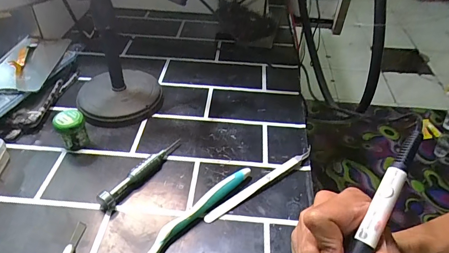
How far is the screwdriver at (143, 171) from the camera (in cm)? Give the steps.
Edges: (100, 204), (180, 144)
Actual size across the line of sight ≈ 10.5 cm
Apparent size = √((180 - 100)² + (204 - 144)²) = 100 px
Focal length ≈ 340 px
Depth = focal length × actual size / apparent size = 340 × 10.5 / 100 = 35.7 cm
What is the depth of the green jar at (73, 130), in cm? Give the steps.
Edges: (62, 111), (80, 149)
Actual size across the line of sight ≈ 4.7 cm
Apparent size = √((80 - 62)² + (149 - 111)²) = 42 px
Depth = focal length × actual size / apparent size = 340 × 4.7 / 42 = 38.0 cm
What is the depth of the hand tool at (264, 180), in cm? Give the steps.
Edges: (204, 221), (310, 152)
Actual size across the line of sight ≈ 13.2 cm
Apparent size = √((310 - 204)² + (221 - 152)²) = 126 px
Depth = focal length × actual size / apparent size = 340 × 13.2 / 126 = 35.6 cm
